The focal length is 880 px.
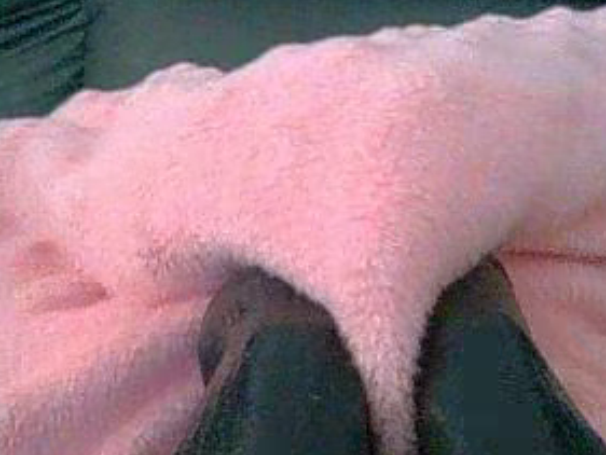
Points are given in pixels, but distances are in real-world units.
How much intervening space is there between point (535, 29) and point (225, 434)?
10.3cm

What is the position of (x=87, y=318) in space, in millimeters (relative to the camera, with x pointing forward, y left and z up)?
(108, 27, -11)

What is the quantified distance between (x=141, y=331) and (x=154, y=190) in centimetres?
1.7

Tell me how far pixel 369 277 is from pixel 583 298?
0.056 meters

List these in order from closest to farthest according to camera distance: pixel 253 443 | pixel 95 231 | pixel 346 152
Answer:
1. pixel 253 443
2. pixel 346 152
3. pixel 95 231

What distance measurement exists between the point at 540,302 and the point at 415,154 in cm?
3.7

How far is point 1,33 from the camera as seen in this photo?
0.743m

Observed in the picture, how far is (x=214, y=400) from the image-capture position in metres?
0.070

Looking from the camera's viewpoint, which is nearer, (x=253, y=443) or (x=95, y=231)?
(x=253, y=443)

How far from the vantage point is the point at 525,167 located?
9.7cm

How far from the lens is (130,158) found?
0.376 ft

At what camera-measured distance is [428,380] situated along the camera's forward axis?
7.0 centimetres

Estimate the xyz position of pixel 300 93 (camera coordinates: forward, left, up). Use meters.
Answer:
(0.098, 0.000, 0.015)

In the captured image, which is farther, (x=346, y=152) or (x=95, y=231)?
(x=95, y=231)

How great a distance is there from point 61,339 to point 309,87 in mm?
43

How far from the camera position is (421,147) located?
0.280ft

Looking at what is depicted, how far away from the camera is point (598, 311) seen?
0.123 metres

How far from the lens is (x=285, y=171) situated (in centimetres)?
8.9

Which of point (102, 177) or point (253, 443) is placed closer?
point (253, 443)

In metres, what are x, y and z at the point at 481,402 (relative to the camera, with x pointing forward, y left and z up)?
(0.067, -0.014, -0.014)

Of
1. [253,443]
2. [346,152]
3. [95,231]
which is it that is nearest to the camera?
[253,443]

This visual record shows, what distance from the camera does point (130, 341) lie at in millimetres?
99
